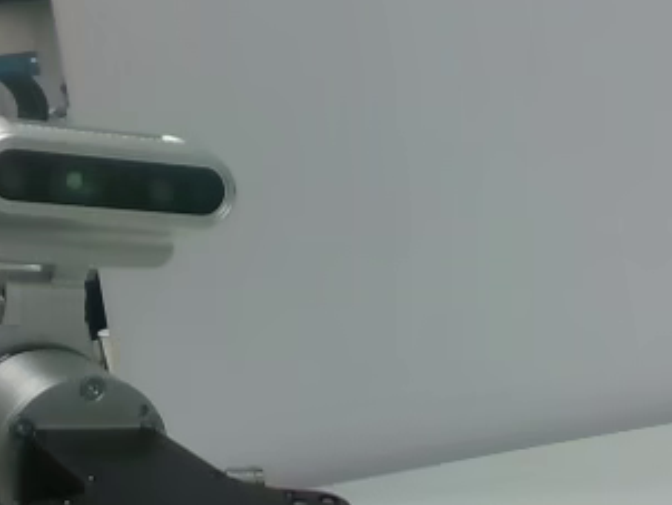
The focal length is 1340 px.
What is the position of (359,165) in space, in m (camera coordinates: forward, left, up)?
(0.828, -0.014, 0.053)

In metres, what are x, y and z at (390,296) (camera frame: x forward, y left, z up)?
(0.842, -0.034, -0.028)

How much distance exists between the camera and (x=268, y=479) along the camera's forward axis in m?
0.840

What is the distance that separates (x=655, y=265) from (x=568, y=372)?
8.8cm

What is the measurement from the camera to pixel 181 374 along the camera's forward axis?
0.825 m

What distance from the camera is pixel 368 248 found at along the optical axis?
32.89 inches

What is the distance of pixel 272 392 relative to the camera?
83.5 cm

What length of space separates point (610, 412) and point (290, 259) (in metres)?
0.235

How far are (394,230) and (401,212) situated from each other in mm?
12

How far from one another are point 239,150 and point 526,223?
18.7 centimetres

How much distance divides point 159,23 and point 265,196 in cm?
11.9

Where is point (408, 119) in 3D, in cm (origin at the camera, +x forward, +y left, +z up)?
(82.9, -4.4, 8.1)

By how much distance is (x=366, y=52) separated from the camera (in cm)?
81.9

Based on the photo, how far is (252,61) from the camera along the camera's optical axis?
80.8 centimetres

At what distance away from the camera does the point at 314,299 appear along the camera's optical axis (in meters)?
0.833

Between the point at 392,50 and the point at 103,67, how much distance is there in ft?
0.567

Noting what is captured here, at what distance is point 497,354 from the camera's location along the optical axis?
2.818 ft

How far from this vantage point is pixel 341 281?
835mm
